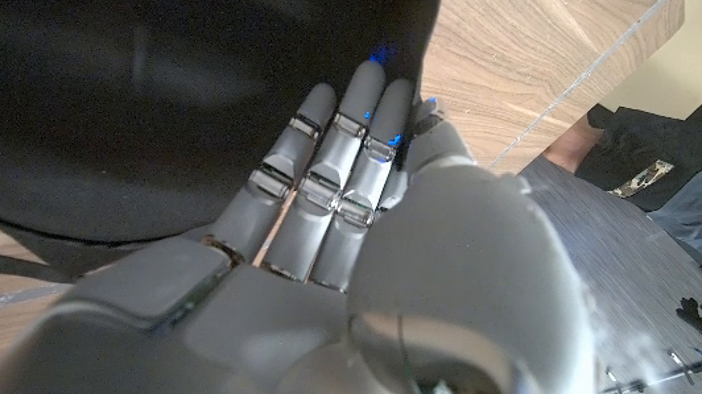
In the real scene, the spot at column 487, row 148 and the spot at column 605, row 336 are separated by 173.6 centimeters, point to point.
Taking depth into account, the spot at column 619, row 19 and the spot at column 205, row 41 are 53.4 centimeters apart.
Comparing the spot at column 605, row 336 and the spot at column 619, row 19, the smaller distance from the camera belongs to the spot at column 619, row 19.
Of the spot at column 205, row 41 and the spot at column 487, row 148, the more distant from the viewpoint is the spot at column 487, row 148.
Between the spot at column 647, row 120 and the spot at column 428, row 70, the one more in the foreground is the spot at column 428, row 70.
